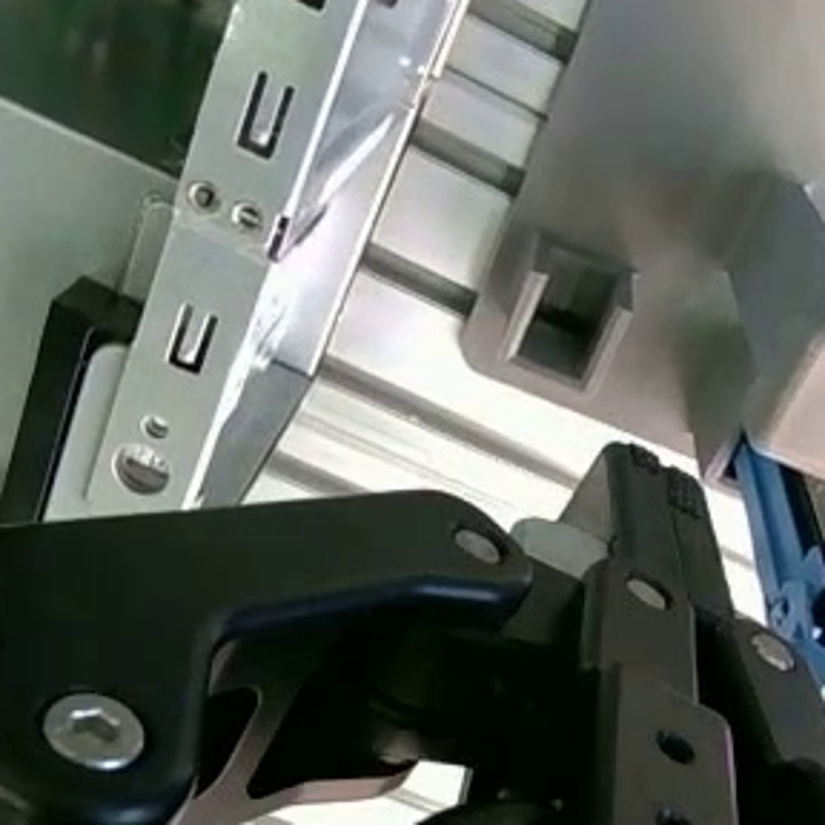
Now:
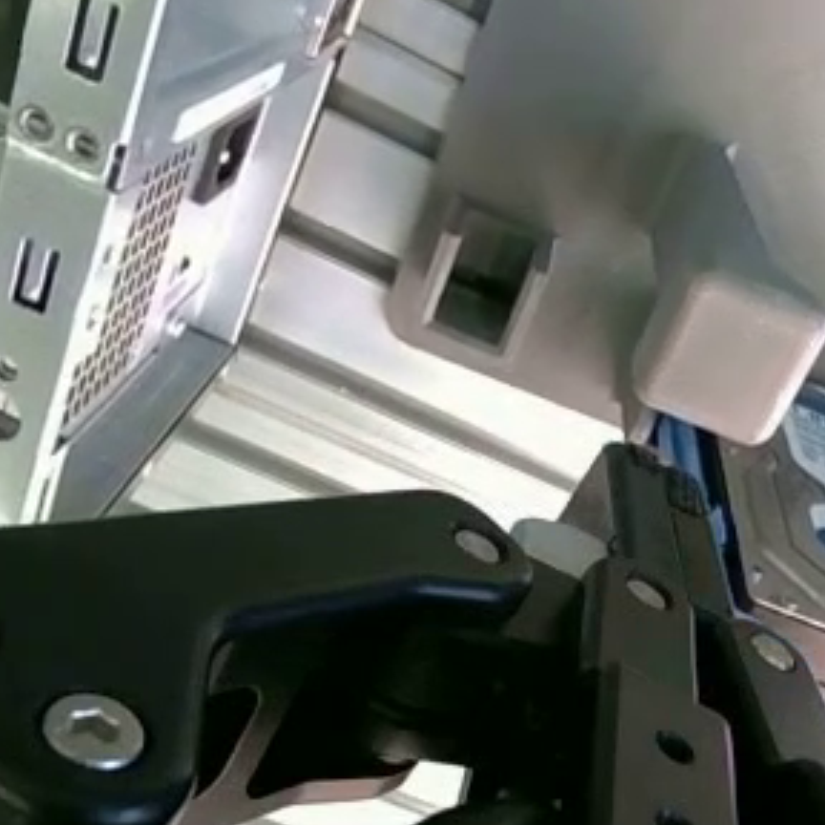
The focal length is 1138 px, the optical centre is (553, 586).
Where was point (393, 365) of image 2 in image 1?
[469, 396]
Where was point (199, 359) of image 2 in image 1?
[282, 391]
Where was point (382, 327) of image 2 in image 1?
[458, 360]
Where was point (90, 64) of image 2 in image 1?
[261, 141]
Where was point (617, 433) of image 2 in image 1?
[685, 461]
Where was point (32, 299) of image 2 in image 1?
[188, 361]
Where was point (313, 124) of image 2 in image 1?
[397, 161]
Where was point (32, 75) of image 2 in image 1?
[204, 152]
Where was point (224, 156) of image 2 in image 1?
hidden
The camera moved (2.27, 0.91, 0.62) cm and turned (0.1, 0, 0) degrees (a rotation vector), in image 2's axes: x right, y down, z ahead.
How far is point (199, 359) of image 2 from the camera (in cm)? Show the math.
Match in image 1: (282, 391)
Lens distortion: small
Corrected for the turn = (282, 391) rotated by (-0.1, 0, 0) degrees = (282, 393)
Disparity in x = 282 - 199 = 83 px
Pixels from centre = 282 - 553 = -271 px
Depth = (focal length * move right - pixels from centre * move ahead) / disparity = (1138 * 2.27 - (-271) * 0.62) / 83 = (2583.26 - (-168.02)) / 83 = 2751.28 / 83 = 33.1 cm
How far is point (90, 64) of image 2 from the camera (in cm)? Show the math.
Match in image 1: (261, 141)
Lens distortion: small
Corrected for the turn = (261, 141) rotated by (-0.1, 0, 0) degrees = (261, 143)
Disparity in x = 261 - 90 = 171 px
Pixels from centre = 261 - 553 = -292 px
Depth = (focal length * move right - pixels from centre * move ahead) / disparity = (1138 * 2.27 - (-292) * 0.62) / 171 = (2583.26 - (-181.04)) / 171 = 2764.3 / 171 = 16.2 cm
